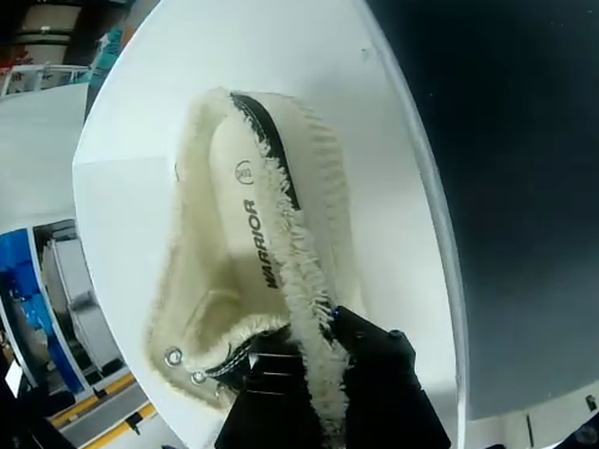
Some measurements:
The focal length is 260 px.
**Measure the straight-line distance from the white box at column 400, row 152 to the surface at column 344, row 111.**
Straight line: 0.055 m.

**closest to cam between the surface at column 180, row 111 and the surface at column 463, row 362?**
It's the surface at column 463, row 362.

**Given 0.37 m, is the white box at column 400, row 152 nearer the camera than that? True or false?**
True.

